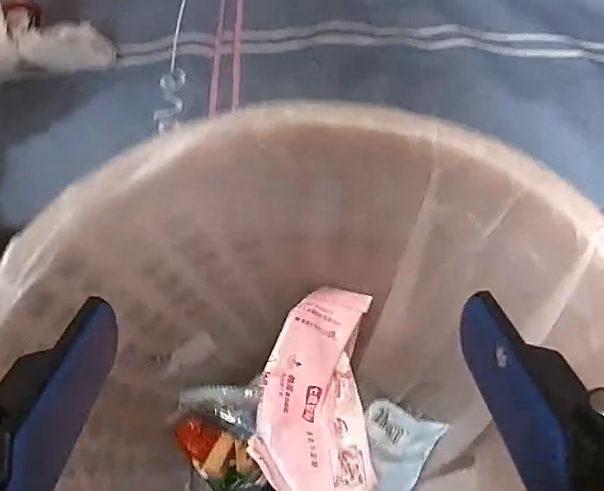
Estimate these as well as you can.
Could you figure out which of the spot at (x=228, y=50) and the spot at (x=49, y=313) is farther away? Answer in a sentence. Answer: I'd go with the spot at (x=228, y=50).
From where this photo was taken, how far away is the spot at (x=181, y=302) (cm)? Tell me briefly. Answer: Around 26.6 cm.
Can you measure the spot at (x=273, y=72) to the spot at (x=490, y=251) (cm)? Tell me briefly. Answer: ~18.1 cm
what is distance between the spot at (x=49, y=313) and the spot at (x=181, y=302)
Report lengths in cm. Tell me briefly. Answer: Around 8.2 cm, point to point.
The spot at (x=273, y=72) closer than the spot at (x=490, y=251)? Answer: Nope
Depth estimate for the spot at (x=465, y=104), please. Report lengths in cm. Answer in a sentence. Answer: It's 28.5 cm away.
